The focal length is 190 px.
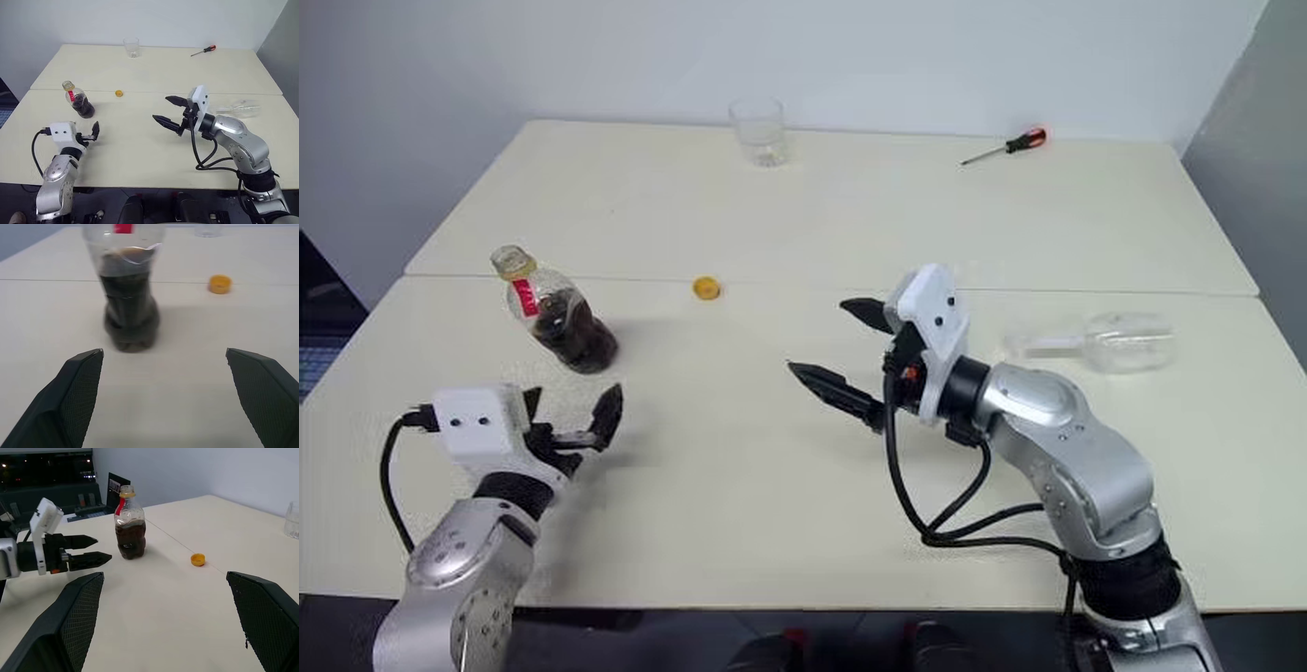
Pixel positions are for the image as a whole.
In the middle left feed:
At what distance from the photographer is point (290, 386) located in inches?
2.45

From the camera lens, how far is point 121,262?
0.438 ft

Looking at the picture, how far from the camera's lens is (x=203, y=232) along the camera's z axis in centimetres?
50.3

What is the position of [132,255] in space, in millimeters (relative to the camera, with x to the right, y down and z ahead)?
(-14, -60, 134)

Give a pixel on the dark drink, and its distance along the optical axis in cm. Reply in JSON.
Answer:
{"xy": [129, 307], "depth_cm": 15.9}

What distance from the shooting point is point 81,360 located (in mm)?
77

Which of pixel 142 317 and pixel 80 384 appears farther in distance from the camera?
pixel 142 317

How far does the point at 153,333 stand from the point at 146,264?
73mm

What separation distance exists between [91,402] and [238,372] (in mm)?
71

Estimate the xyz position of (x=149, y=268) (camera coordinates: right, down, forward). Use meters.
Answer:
(-0.002, -0.055, 0.148)

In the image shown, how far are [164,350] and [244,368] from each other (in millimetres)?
112

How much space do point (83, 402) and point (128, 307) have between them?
101 mm

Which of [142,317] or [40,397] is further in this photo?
[142,317]

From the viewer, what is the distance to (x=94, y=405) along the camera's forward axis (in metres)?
0.08

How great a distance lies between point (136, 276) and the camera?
143mm

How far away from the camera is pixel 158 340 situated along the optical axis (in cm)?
20.4

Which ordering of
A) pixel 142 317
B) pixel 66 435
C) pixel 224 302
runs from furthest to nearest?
pixel 224 302 > pixel 142 317 > pixel 66 435

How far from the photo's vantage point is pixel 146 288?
0.16 metres
